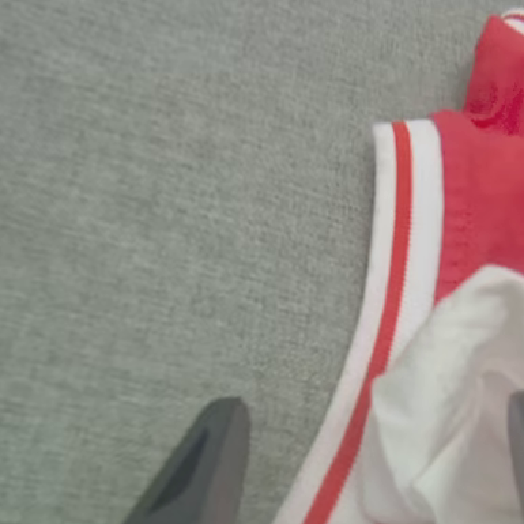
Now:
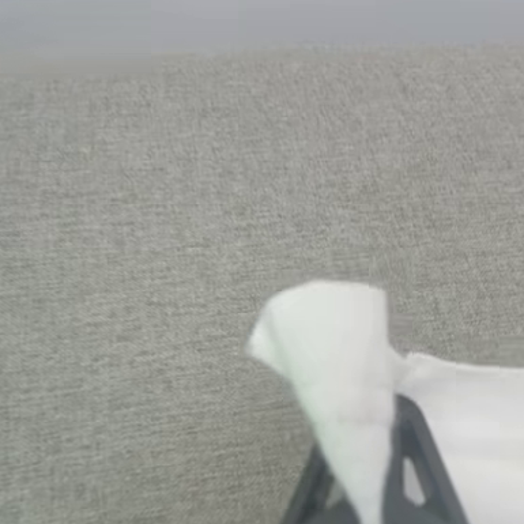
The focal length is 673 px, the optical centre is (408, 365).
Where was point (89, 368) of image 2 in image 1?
out of view
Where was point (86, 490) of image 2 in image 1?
out of view
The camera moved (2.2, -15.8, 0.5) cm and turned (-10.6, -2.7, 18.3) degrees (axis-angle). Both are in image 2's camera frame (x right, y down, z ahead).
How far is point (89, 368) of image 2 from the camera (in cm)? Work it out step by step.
Match in image 1: out of view, so can't triangulate
Estimated depth ≈ 18.1 cm
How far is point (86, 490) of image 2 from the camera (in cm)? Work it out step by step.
Match in image 1: out of view, so can't triangulate
Estimated depth ≈ 16.7 cm
